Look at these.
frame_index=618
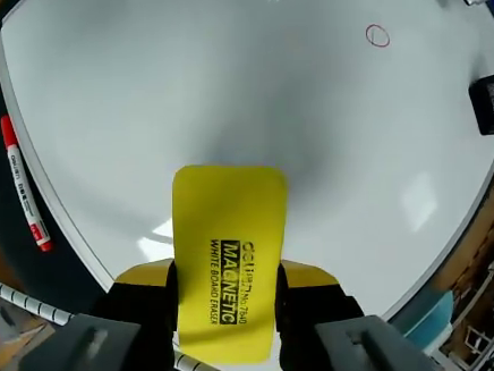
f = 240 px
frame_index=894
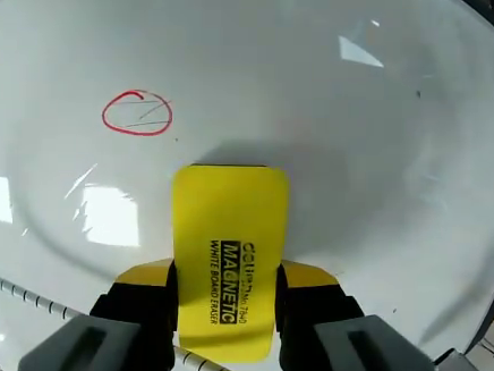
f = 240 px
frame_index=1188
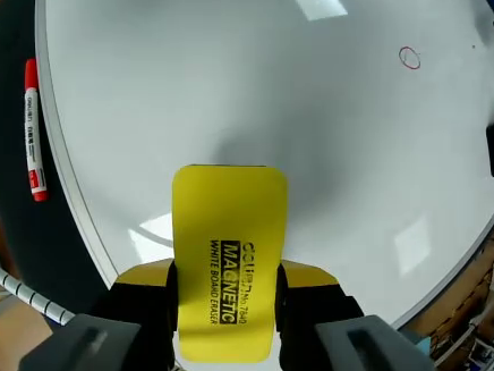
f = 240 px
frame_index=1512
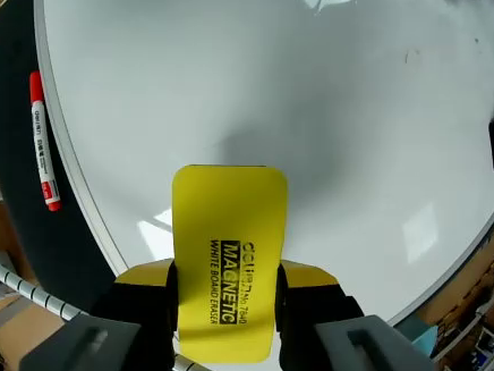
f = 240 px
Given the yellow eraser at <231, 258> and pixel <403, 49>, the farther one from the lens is pixel <403, 49>.
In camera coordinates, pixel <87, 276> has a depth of 19 centimetres.
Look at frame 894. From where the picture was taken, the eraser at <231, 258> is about 9 centimetres away.
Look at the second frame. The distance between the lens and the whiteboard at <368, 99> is 13 centimetres.
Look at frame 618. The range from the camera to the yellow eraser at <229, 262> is 9 centimetres.
